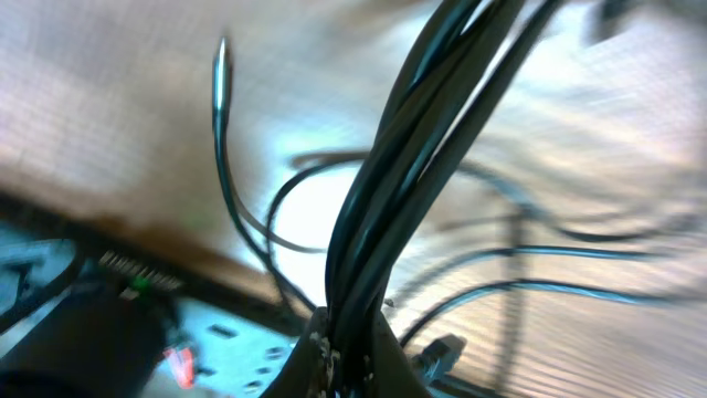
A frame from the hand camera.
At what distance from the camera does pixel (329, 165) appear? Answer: Around 19.6 cm.
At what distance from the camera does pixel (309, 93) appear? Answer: Around 17.9 cm.
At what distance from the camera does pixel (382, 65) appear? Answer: Around 17.1 cm.
